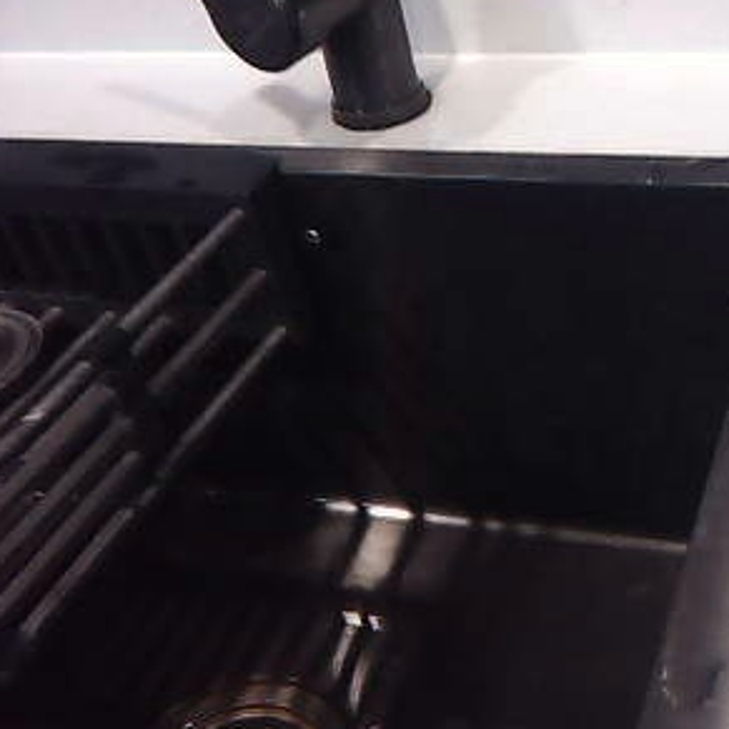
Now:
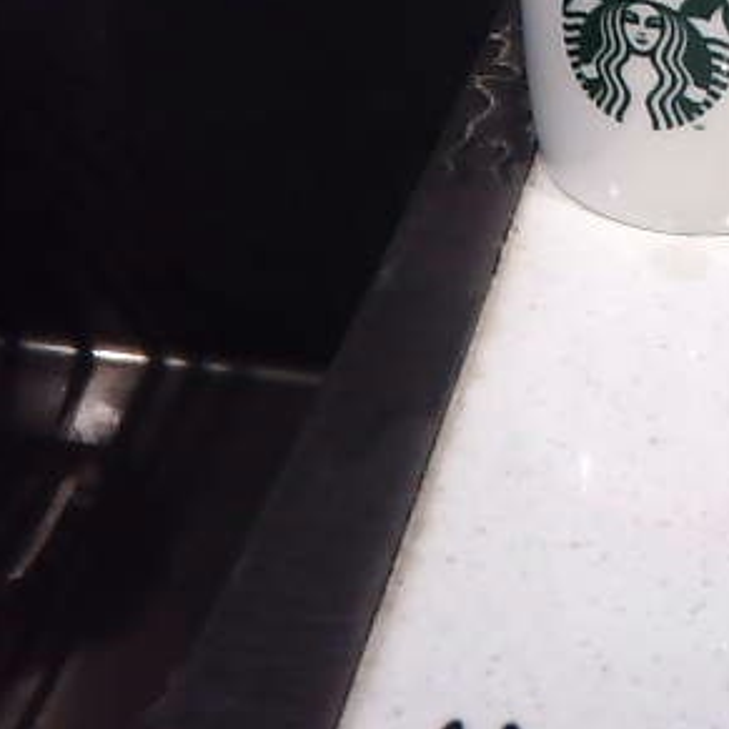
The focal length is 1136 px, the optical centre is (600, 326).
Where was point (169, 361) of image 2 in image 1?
[487, 525]
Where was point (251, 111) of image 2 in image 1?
[557, 324]
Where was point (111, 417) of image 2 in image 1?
[441, 575]
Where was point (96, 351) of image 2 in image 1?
[427, 516]
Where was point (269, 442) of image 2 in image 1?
[574, 599]
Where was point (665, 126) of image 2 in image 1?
out of view
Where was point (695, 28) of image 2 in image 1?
out of view
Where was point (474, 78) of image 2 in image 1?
out of view
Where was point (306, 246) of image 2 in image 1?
[602, 430]
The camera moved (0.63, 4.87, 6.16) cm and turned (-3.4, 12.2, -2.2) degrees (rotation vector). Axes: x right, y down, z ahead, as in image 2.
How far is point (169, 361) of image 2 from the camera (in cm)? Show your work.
Same point in image 1: (487, 525)
Lens distortion: small
Without the rotation = (487, 525) rotated by (3.4, -12.2, 2.2) degrees = (229, 454)
Disparity in y = 454 - 361 = 93 px
Pixels from centre = 454 - 326 = 128 px
Depth = (focal length × move down - pixels from centre × move ahead) / disparity = (1136 × 4.87 - 128 × 6.16) / 93 = (5532.32 - 788.48) / 93 = 4743.84 / 93 = 51.0 cm
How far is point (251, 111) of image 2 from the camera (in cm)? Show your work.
Same point in image 1: (557, 324)
Lens distortion: small
Without the rotation = (557, 324) rotated by (3.4, -12.2, 2.2) degrees = (310, 249)
Disparity in y = 249 - 111 = 138 px
Pixels from centre = 249 - 326 = -77 px
Depth = (focal length × move down - pixels from centre × move ahead) / disparity = (1136 × 4.87 - (-77) × 6.16) / 138 = (5532.32 - (-474.32)) / 138 = 6006.64 / 138 = 43.5 cm
